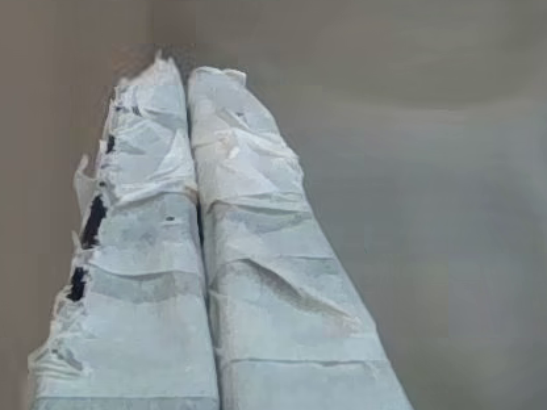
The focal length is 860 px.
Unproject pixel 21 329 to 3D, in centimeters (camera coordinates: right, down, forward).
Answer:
(-11.8, 5.9, 39.0)

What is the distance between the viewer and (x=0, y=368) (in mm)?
414

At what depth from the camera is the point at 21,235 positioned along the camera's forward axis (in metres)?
0.344

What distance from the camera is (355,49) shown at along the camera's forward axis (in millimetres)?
438

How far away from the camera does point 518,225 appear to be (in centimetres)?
42.5

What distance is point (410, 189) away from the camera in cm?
40.5

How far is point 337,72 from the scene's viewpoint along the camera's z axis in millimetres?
416

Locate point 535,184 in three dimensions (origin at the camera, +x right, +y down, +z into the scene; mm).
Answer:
(117, -10, 419)

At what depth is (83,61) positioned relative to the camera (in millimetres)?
285

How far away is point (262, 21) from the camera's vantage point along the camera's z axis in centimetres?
43.1

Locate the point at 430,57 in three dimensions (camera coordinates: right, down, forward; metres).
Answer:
(0.076, -0.075, 0.445)

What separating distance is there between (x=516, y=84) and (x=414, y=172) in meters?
0.077

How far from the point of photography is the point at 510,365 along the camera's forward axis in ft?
1.573
